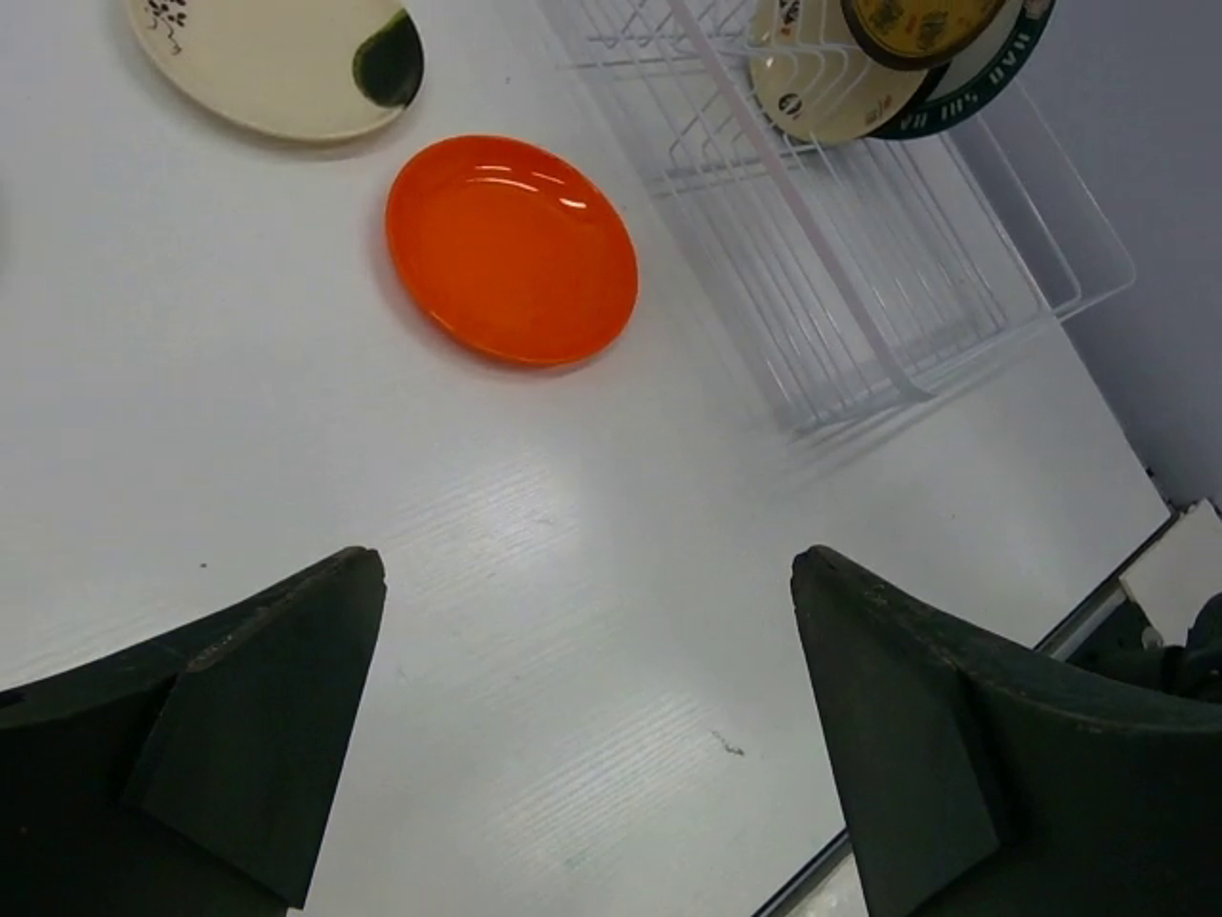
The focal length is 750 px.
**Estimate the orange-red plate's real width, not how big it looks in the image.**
About 150 mm across.

